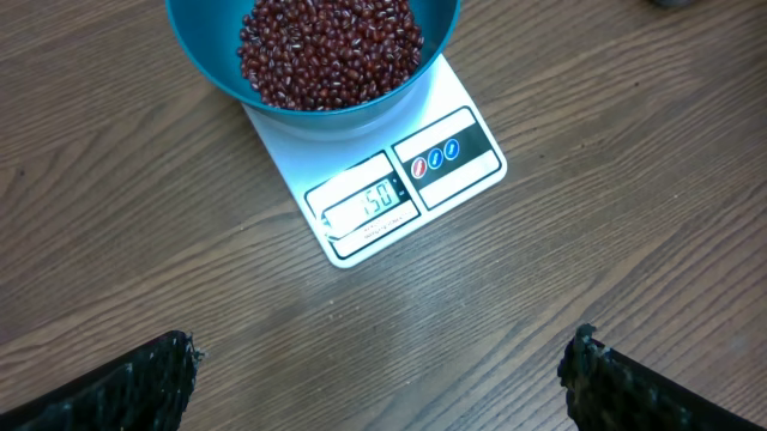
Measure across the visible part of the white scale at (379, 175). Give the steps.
Real size ≈ 15.1 cm
Edges: (291, 190), (465, 92)
Apparent size = √((465 − 291)² + (190 − 92)²) = 200 px
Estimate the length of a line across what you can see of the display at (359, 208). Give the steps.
Real size ≈ 5.3 cm
Edges: (330, 225), (394, 190)
Apparent size = √((394 − 330)² + (225 − 190)²) = 73 px
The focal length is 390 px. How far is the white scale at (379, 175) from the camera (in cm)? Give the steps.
Distance = focal length × real size ÷ apparent size = 390 × 15.1 ÷ 200 = 29.4 cm
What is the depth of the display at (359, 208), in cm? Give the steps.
Distance = focal length × real size ÷ apparent size = 390 × 5.3 ÷ 73 = 28.3 cm
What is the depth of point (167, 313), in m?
0.284
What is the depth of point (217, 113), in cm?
31.2
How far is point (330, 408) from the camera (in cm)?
27.7
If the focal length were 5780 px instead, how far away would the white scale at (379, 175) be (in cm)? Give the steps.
Distance = focal length × real size ÷ apparent size = 5780 × 15.1 ÷ 200 = 436.4 cm
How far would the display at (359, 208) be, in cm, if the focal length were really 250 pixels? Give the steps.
Distance = focal length × real size ÷ apparent size = 250 × 5.3 ÷ 73 = 18.2 cm
